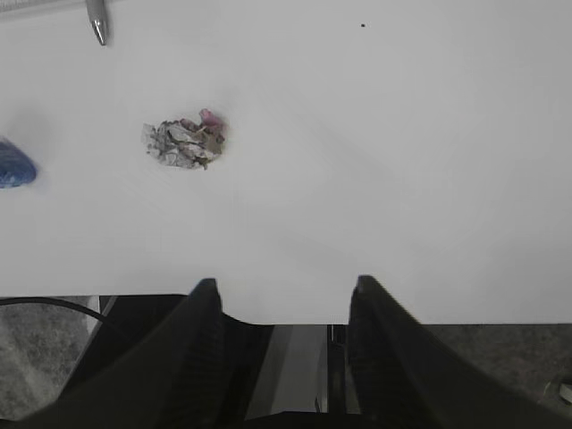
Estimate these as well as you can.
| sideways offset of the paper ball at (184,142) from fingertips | 6.4 centimetres to the left |
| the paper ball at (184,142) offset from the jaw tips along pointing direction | 19.0 centimetres |
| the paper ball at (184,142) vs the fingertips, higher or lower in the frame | higher |
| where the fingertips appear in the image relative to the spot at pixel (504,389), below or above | above |
